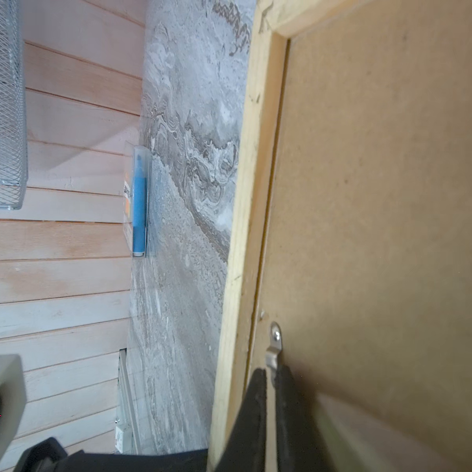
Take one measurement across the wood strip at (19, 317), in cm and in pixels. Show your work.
Real size ≈ 5.8 cm
Endpoints: (17, 303), (22, 335)
Size in the image = √((22 - 17)² + (335 - 303)²) = 32 px
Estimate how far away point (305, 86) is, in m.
0.09
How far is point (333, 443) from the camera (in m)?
0.09
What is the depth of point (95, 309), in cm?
51.8
